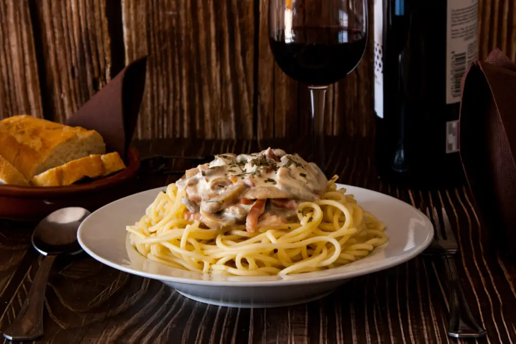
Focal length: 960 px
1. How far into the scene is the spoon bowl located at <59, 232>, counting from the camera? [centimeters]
73.5 centimeters
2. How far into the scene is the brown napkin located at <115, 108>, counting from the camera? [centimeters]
88.3 centimeters
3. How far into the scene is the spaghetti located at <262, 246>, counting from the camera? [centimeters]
63.6 centimeters
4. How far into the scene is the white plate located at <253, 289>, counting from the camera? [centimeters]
58.9 centimeters
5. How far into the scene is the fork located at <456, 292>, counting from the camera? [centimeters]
61.8 centimeters
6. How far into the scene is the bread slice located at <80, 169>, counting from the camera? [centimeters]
80.5 centimeters
